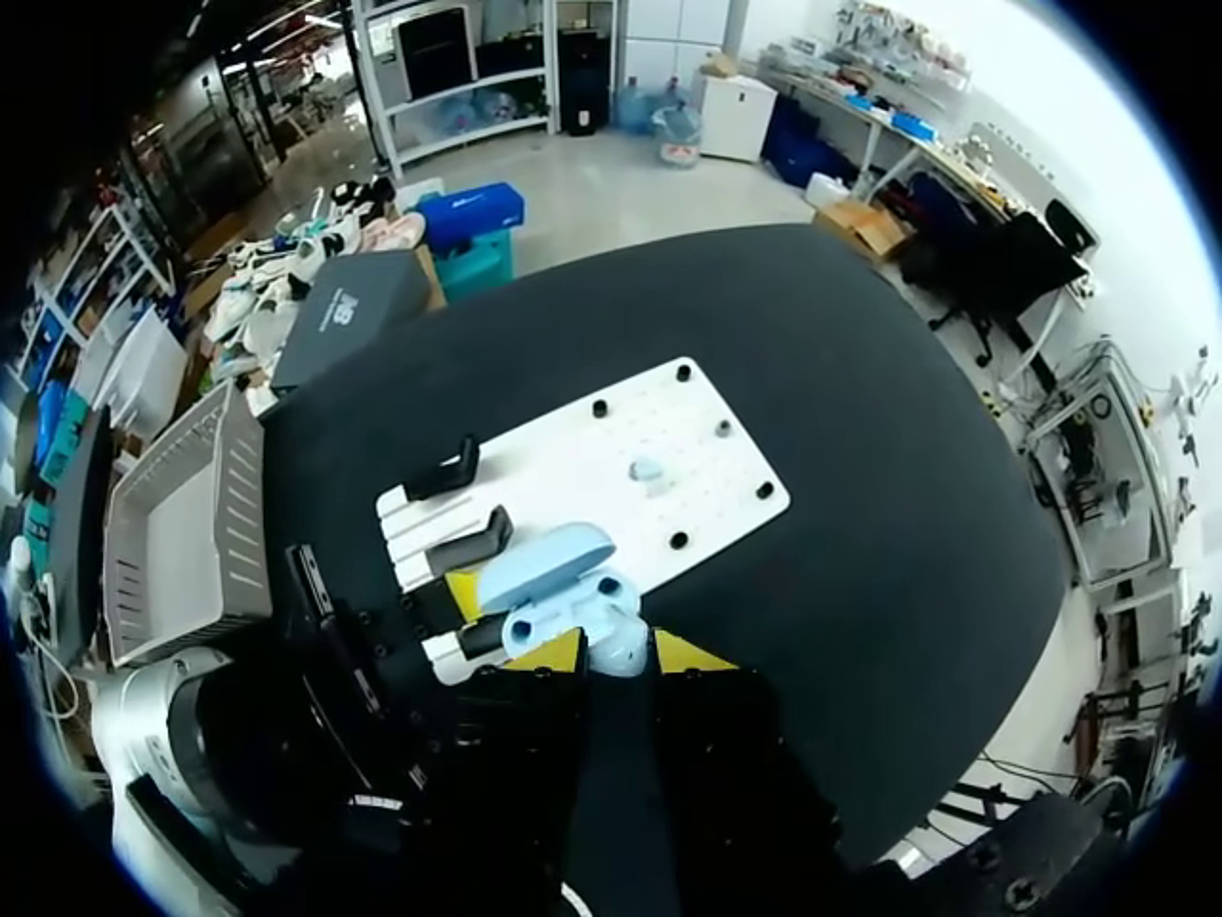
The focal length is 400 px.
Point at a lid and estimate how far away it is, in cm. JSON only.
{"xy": [545, 564], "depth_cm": 11.7}
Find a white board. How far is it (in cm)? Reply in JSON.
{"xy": [558, 469], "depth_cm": 30.3}
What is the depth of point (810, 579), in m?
0.286
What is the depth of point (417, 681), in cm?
24.5
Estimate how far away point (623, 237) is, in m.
1.566
